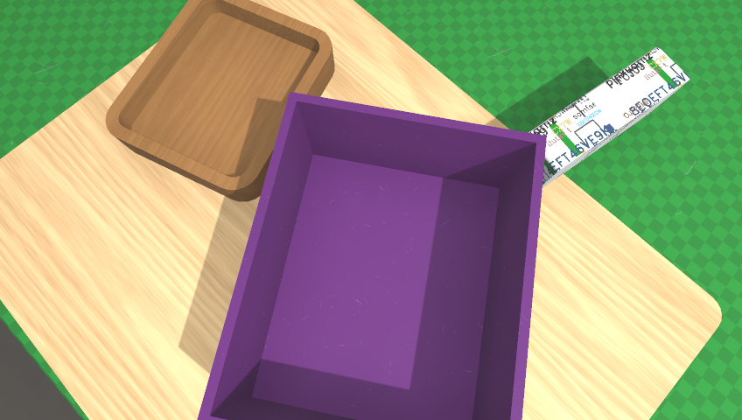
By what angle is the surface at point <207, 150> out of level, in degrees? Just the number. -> 0
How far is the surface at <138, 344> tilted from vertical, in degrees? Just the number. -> 90
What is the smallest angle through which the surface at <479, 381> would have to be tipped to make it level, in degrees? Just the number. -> 88
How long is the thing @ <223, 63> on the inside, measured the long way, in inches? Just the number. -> 4.8
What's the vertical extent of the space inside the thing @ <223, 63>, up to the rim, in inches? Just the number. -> 0.7
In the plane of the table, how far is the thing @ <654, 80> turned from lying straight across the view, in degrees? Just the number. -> 34
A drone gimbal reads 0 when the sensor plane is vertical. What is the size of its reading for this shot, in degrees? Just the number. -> 73
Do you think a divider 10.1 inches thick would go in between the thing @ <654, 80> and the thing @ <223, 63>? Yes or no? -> No.
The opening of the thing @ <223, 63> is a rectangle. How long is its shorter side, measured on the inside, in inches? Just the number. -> 4.0
